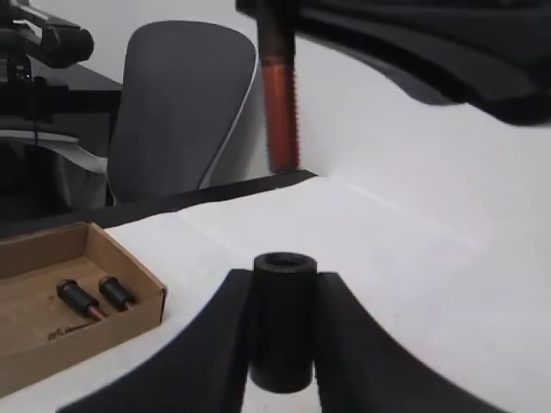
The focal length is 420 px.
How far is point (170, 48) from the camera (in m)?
1.087
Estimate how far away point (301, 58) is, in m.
0.918
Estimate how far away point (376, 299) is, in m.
0.520
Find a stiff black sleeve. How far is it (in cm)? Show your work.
Location: (283, 327)
Edges: (279, 392), (286, 252)
Size in the image = sqrt((286 - 279)^2 + (392 - 252)^2) = 140 px
Actual size ≈ 3.6 cm
Distance from the camera = focal length * actual size / size in the image = 420 * 3.6 / 140 = 10.8 cm
